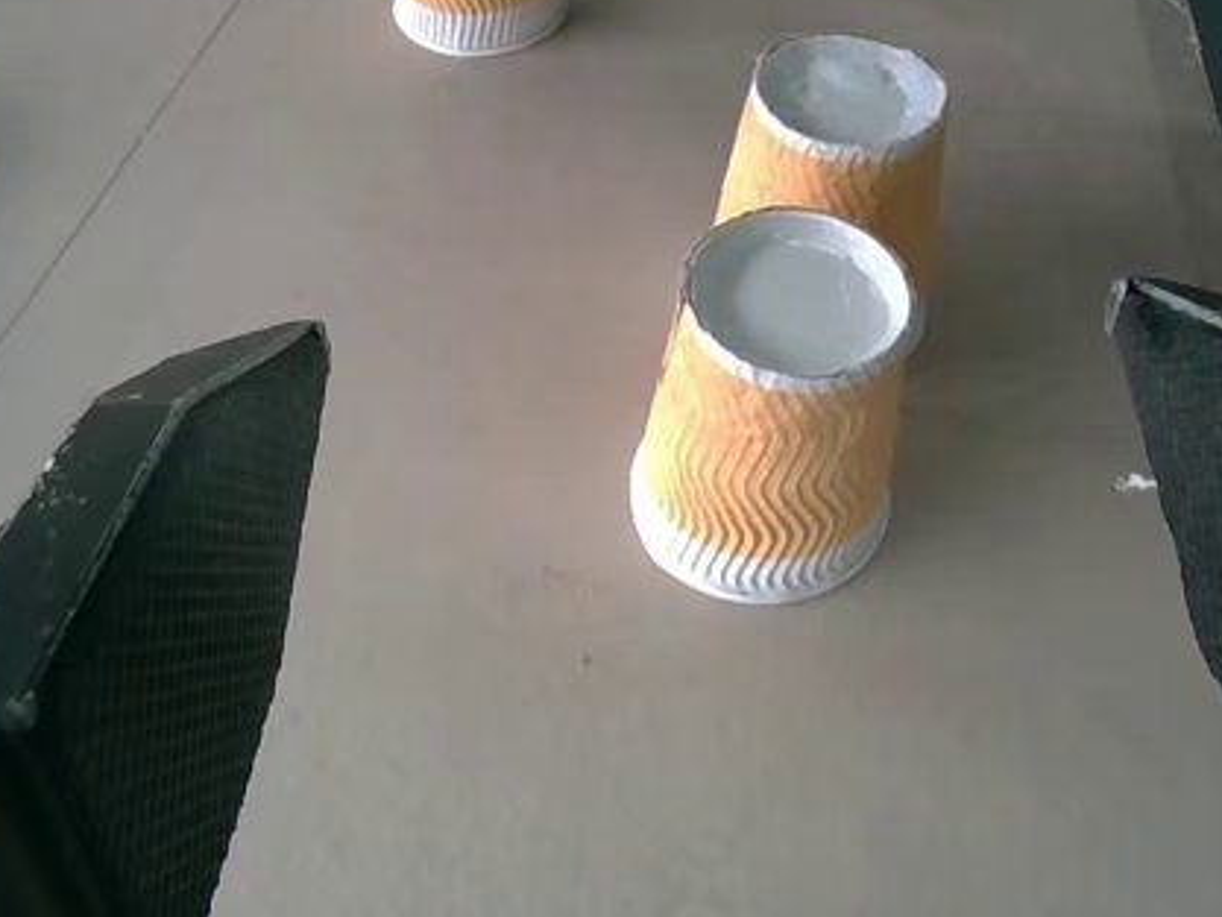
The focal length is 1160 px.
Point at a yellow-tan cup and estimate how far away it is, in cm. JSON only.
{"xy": [775, 417], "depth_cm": 25.8}
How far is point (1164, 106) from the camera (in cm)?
43.6
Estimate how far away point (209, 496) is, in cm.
7.5
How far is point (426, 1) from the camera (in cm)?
44.6
